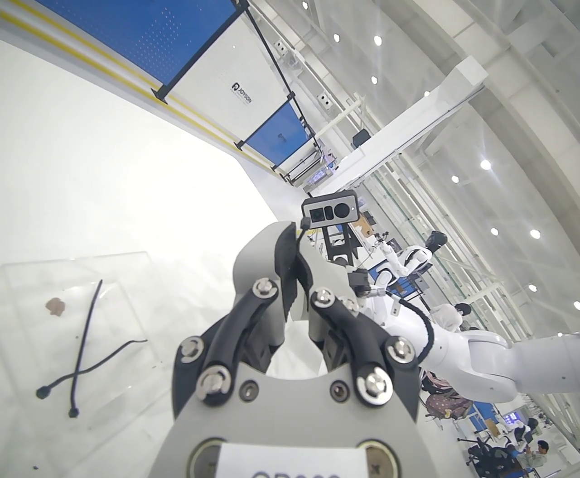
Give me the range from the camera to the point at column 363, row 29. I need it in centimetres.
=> 413.5 cm.
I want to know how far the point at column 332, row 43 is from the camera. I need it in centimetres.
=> 485.4 cm.
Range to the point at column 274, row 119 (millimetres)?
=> 3444 mm.
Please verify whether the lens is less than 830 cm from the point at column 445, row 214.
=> Yes.
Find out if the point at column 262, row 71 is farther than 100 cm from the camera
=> Yes.
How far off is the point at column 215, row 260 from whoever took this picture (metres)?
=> 0.330 m.
